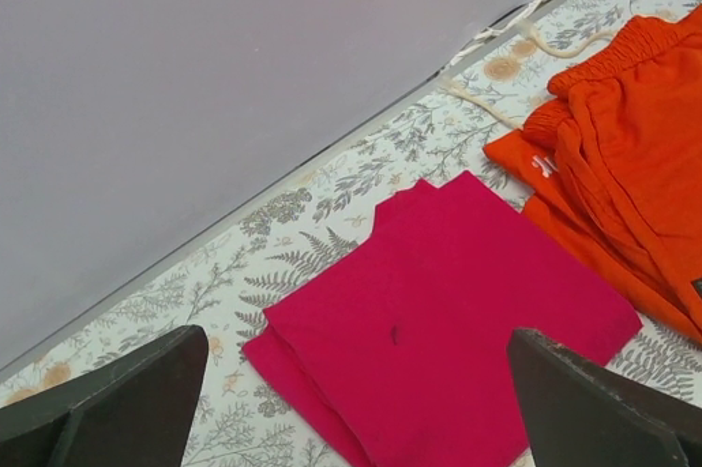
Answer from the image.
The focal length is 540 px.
The arm's lateral step to align the jaws with the magenta cloth at pixel (386, 350) is 21 mm to the right.
To grasp the orange cloth at pixel (674, 134), the jaws have to slide right.
The range from the camera to the magenta cloth at pixel (386, 350) is 434 mm.
